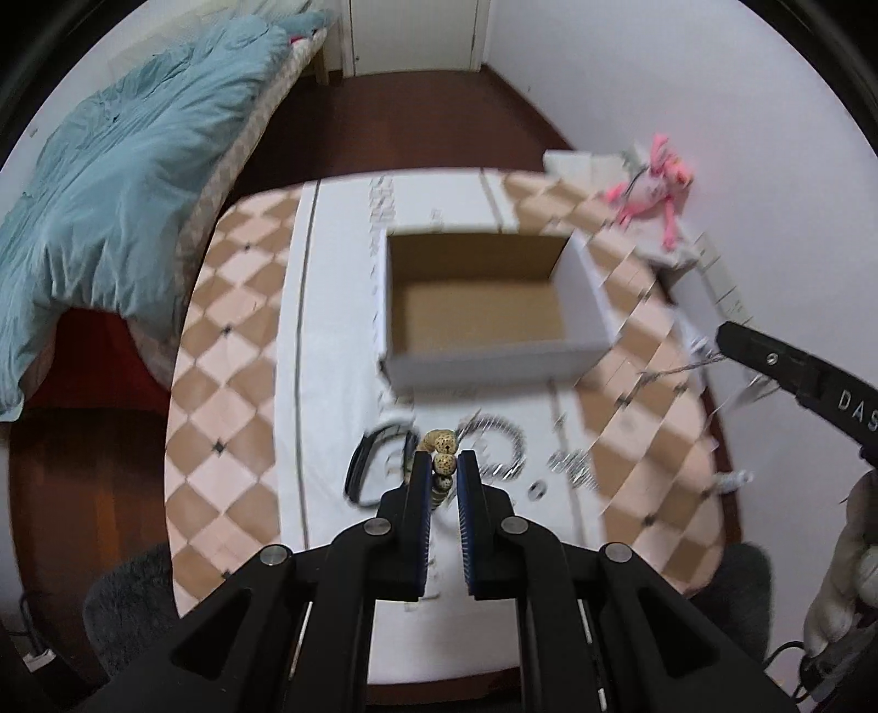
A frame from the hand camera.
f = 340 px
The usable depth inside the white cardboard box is 6.9 centimetres.
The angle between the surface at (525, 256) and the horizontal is 88 degrees.
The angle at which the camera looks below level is 65 degrees.
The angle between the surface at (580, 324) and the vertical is 1 degree.
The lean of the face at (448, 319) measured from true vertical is 90 degrees.
